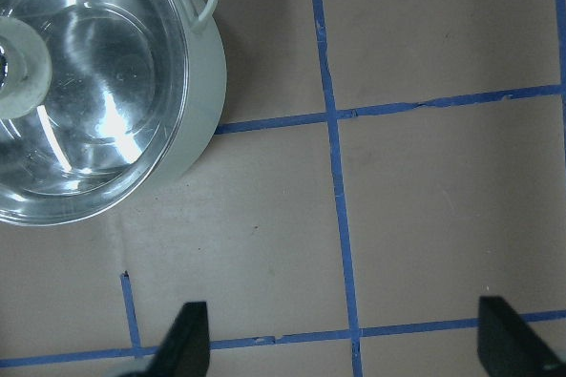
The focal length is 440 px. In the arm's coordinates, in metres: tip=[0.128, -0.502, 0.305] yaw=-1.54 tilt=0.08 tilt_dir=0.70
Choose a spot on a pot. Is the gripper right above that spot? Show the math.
Pot: at (113, 71)
Going straight down, the gripper lands at: (335, 189)
Error right in the picture ≈ -0.207 m
Error up in the picture ≈ 0.123 m
Picture right, in the arm's axes = (cos(yaw), sin(yaw)) = (cos(-1.54), sin(-1.54)) = (0.031, -1.000)
Picture up, in the arm's axes = (-sin(yaw), cos(yaw)) = (1.000, 0.031)
Move = error right × picture right + error up × picture up = -0.207 × (0.031, -1.000) + 0.123 × (1.000, 0.031) = (0.117, 0.211) m
Goal = tip + move = (0.128, -0.502) + (0.117, 0.211) = (0.245, -0.291) m
Distance to move = √(0.117² + 0.211²) = 0.241 m
Lined up (within 0.02 m)? 0.241 ≥ 0.02, so no
